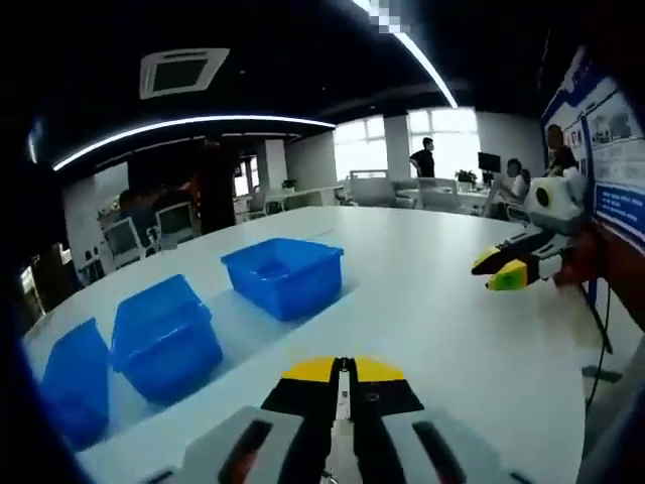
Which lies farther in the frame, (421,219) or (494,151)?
(494,151)

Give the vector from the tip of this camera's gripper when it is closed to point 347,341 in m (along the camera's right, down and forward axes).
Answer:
(0.012, 0.028, 0.076)

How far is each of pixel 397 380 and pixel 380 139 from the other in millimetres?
5296

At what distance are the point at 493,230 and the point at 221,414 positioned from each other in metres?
0.738

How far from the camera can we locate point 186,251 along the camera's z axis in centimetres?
61.6

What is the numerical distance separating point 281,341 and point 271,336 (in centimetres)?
1.6

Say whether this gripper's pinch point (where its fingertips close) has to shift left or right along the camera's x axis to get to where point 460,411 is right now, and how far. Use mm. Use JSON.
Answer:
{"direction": "right", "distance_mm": 92}

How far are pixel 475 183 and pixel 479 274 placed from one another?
3155 mm

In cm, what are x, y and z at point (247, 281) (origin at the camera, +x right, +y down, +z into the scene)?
(-12.0, 2.7, 26.5)

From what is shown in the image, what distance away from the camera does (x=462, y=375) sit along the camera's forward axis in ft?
0.448

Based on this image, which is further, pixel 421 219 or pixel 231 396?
pixel 421 219

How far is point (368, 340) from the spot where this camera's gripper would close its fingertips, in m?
0.085

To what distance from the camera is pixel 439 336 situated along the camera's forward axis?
186mm

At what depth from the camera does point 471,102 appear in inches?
105.08

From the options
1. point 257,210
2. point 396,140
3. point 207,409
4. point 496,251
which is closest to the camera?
point 207,409

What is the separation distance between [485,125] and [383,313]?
4.782 metres

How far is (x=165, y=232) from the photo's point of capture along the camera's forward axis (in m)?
1.714

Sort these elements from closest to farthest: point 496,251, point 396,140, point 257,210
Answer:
point 496,251
point 257,210
point 396,140

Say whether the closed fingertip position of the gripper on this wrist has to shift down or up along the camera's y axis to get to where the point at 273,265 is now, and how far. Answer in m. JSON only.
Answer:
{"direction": "up", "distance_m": 0.043}

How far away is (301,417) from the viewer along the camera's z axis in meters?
0.055

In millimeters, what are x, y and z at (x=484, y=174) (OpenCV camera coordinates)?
(2818, -1668, 3103)

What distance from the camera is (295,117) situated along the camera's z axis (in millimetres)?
3784

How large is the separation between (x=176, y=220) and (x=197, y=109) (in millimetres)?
2119

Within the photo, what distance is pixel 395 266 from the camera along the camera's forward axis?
0.353 meters

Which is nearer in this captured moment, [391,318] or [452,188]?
[391,318]

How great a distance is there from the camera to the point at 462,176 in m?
2.538

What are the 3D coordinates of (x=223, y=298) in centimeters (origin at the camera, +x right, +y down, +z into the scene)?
(-17.9, 5.8, 29.6)
